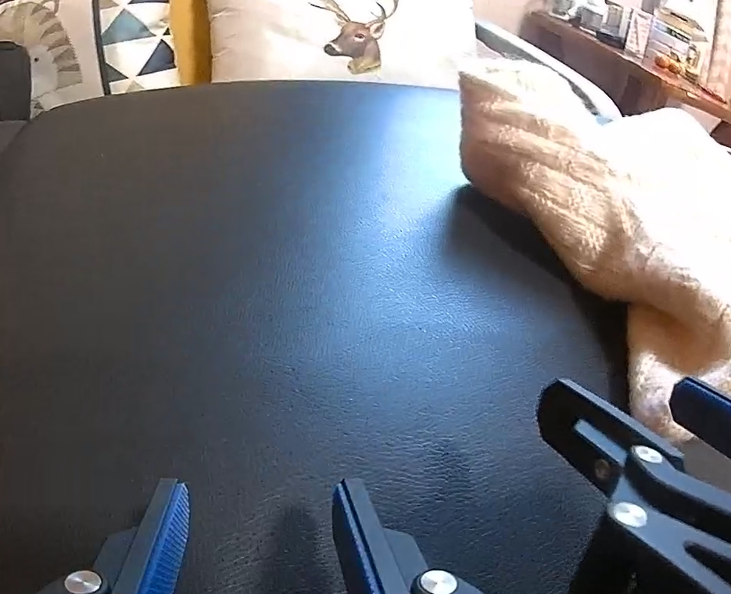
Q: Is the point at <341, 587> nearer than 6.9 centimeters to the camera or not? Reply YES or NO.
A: NO
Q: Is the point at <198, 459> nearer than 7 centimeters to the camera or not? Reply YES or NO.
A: NO
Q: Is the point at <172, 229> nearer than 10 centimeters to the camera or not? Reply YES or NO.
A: NO
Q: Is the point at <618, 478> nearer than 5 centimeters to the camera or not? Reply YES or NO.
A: NO
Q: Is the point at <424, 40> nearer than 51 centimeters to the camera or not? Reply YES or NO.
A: NO
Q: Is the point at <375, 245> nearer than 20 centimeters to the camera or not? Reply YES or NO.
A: NO
